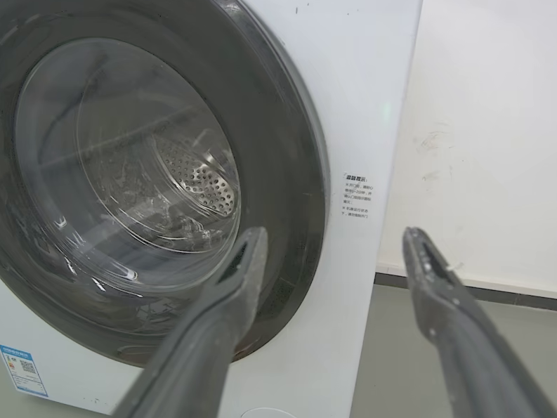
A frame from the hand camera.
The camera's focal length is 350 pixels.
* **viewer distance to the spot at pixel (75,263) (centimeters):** 51.7
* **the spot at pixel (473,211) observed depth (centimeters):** 89.2
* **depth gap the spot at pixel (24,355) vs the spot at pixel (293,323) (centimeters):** 19.9
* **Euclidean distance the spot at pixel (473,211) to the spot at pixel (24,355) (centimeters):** 104.0
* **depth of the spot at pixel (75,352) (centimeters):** 62.0
